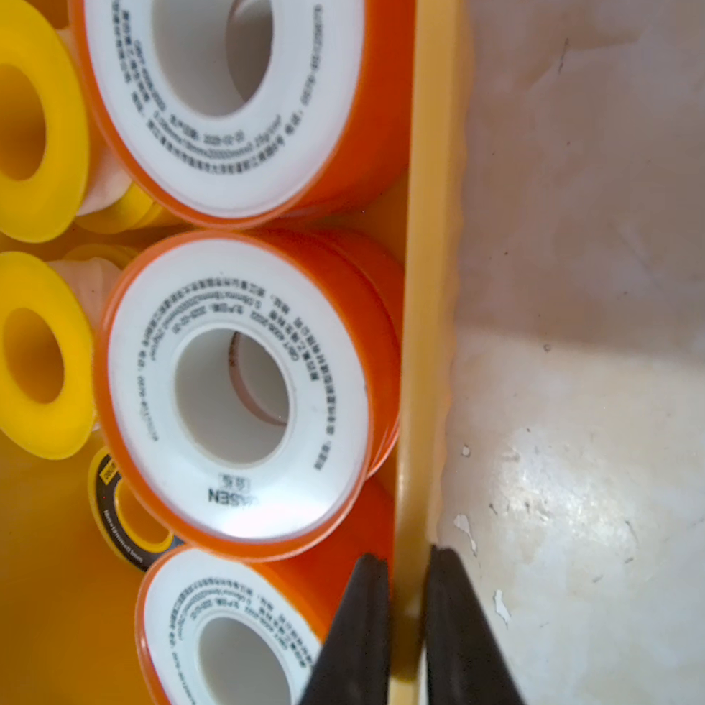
the orange sealing tape roll at x=233, y=622 distance along gripper axis - 1.9 cm
gripper-frame in-plane gripper move to the orange sealing tape roll at x=233, y=622 - left 4.8 cm and down 4.2 cm
